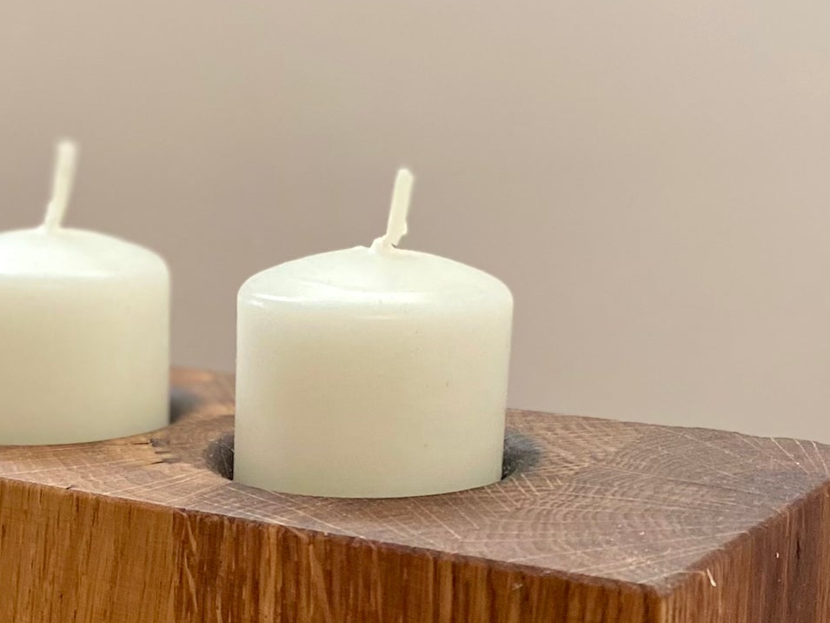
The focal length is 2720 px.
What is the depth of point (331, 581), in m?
0.360
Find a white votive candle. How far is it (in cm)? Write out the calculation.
Position in the image: (372, 372)
Endpoints: (236, 426), (512, 313)
Apparent span = √((512 - 236)² + (426 - 313)²) = 298 px
Physical span ≈ 4.2 cm
Distance from the camera = focal length · physical span / apparent span = 2720 · 4.2 / 298 = 38.3 cm
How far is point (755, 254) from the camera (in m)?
0.504
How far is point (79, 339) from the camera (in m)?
0.408
